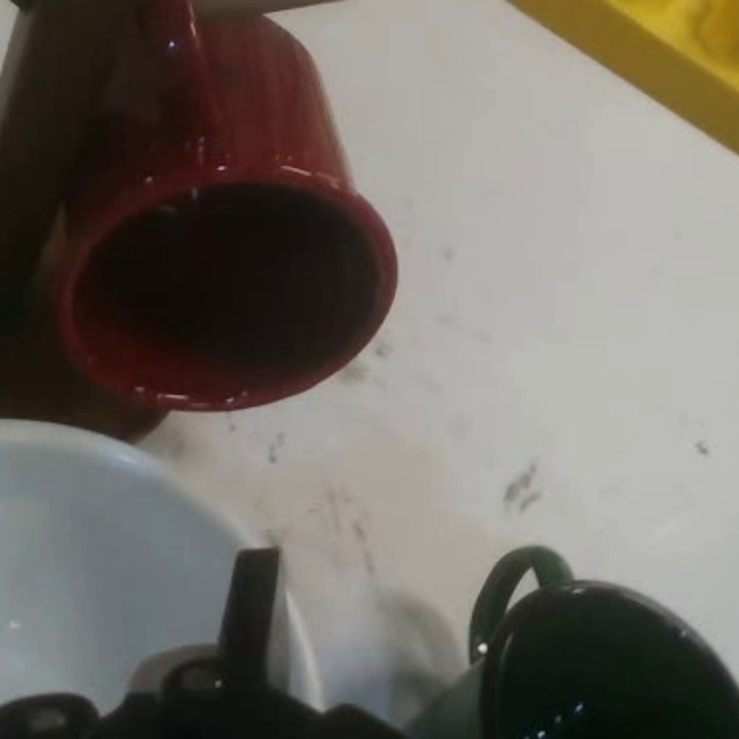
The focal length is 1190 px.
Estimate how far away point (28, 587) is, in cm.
32.9
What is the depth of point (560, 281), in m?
0.554
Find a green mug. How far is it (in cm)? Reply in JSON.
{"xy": [587, 672], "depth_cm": 35.7}
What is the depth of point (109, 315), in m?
0.362
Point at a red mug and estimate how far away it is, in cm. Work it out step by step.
Position in the image: (232, 263)
Opposite edges: (169, 407), (304, 50)
Apparent size = √((304 − 169)² + (407 − 50)²) = 382 px
True size ≈ 11.4 cm
Distance from the camera = focal length × true size / apparent size = 1190 × 11.4 / 382 = 35.5 cm
